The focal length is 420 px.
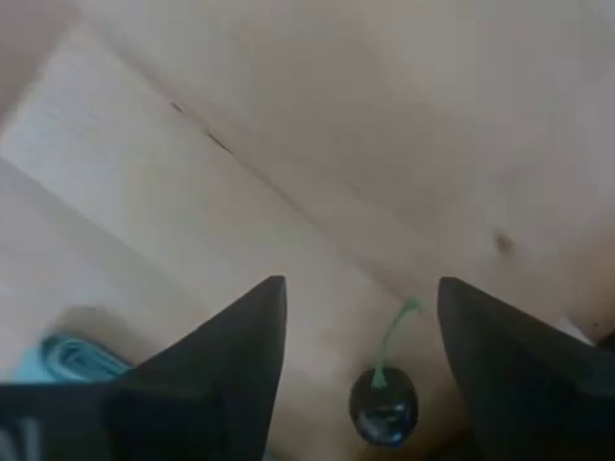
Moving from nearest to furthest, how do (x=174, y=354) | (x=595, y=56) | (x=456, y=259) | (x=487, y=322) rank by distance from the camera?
(x=174, y=354) → (x=487, y=322) → (x=595, y=56) → (x=456, y=259)

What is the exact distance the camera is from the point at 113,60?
0.376 feet

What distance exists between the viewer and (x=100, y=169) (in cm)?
12.7

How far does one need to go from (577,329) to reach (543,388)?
0.282ft

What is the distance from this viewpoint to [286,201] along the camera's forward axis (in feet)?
0.422

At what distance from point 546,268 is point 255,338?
0.360ft

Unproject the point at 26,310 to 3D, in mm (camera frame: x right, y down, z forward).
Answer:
(-97, 28, 148)

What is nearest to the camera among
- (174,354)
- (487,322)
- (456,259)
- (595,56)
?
(174,354)

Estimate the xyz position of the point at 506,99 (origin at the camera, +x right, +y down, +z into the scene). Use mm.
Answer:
(56, -37, 113)

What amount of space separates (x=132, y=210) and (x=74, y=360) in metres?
0.056

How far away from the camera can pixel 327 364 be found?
6.02 inches

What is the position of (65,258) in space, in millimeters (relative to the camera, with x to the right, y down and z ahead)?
(-79, 9, 140)

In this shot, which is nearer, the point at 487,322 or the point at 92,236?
the point at 487,322

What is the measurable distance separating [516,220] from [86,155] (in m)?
0.133

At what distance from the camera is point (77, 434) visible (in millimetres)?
36

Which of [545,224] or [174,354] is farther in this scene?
[545,224]

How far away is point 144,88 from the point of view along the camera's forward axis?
11.7 centimetres

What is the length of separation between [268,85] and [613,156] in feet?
0.339

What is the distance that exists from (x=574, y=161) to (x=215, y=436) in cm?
12.2

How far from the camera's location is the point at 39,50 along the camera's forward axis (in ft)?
0.375

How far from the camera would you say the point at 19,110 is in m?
0.121

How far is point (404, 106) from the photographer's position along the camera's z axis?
11.6 centimetres

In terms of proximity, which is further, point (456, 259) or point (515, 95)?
point (456, 259)
